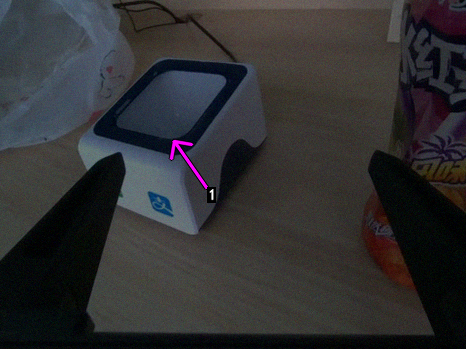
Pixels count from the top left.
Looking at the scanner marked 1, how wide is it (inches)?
4.1

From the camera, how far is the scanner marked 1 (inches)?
7.4

